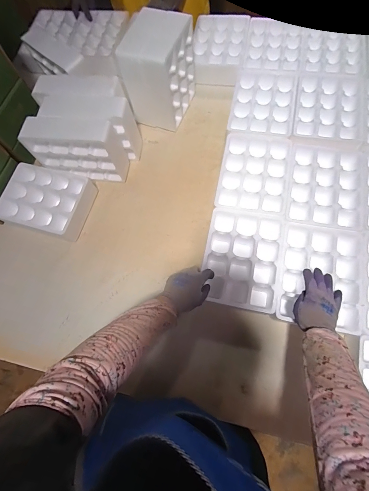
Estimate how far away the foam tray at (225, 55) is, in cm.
94.3
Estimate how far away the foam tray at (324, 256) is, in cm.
63.1
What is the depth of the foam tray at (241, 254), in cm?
66.5
